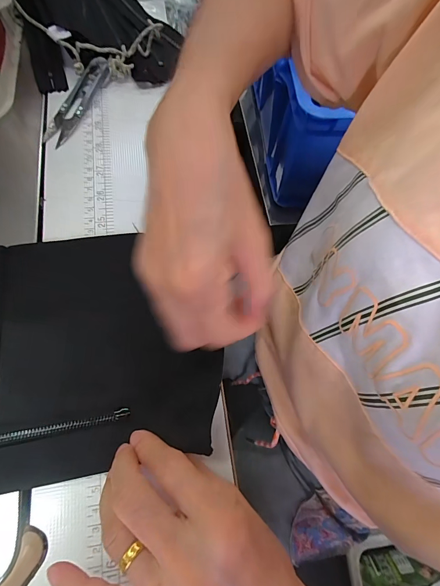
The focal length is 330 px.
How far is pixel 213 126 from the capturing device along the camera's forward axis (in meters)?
0.149

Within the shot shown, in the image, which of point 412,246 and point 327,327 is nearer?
point 412,246

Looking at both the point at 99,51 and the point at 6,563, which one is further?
the point at 99,51

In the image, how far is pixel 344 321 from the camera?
228mm

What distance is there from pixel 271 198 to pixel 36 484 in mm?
542

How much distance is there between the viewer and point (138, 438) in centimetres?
19.2

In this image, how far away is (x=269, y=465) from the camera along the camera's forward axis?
39.2 centimetres

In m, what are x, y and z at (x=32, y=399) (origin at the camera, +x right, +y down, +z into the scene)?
(-0.119, 0.068, 0.204)

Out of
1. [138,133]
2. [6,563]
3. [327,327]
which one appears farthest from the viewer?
[138,133]

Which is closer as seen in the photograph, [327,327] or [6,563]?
[6,563]

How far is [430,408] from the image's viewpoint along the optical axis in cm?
16.8

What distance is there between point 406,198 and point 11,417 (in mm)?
265

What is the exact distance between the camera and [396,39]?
20.0 cm

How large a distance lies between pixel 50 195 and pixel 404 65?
261 millimetres

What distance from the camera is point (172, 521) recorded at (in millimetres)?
142

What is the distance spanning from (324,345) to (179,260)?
0.158 metres

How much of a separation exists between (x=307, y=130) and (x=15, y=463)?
47.4 centimetres

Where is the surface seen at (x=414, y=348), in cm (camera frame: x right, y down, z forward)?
(10.7, 3.0, 17.9)

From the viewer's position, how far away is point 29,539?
18.0 centimetres

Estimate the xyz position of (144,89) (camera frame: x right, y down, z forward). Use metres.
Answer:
(-0.073, -0.196, 0.318)

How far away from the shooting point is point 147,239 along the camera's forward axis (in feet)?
0.537

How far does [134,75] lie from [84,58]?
0.151 ft

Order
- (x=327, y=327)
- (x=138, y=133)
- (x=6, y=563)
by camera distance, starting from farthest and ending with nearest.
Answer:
(x=138, y=133), (x=327, y=327), (x=6, y=563)
